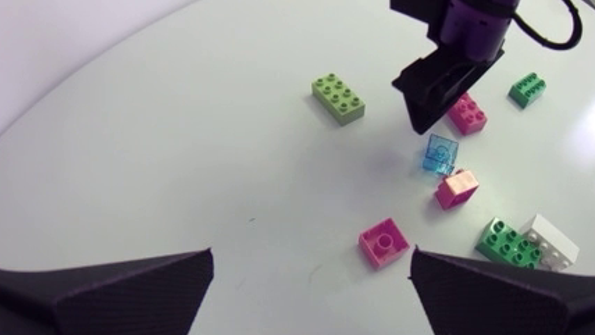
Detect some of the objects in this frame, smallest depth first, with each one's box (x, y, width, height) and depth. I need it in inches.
- white toy brick: [521, 214, 59, 57], 8.7 in
- green toy brick: [475, 218, 66, 50], 9.6 in
- pink toy brick: [435, 170, 45, 40], 10.3 in
- pink toy brick: [359, 218, 50, 52], 10.3 in
- translucent blue toy brick: [423, 133, 36, 42], 11.4 in
- pink toy brick: [448, 93, 39, 42], 12.6 in
- light green toy brick: [509, 72, 37, 36], 13.1 in
- green toy brick: [311, 74, 55, 51], 13.1 in

